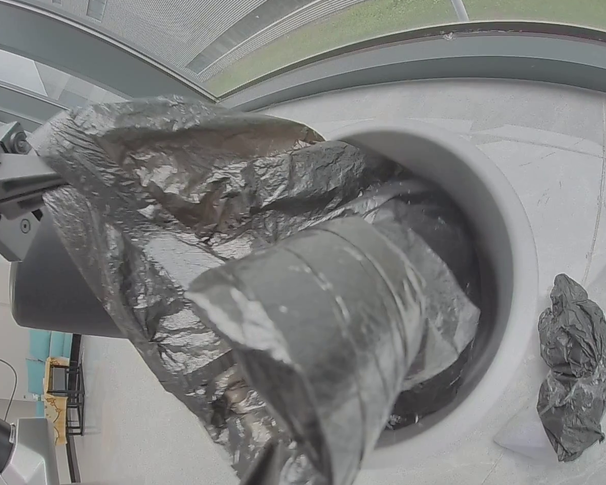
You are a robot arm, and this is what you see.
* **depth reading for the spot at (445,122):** 0.396 metres.
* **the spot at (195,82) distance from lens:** 0.891 metres.
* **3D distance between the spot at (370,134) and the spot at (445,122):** 0.310 metres.
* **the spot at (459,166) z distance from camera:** 0.138 metres.
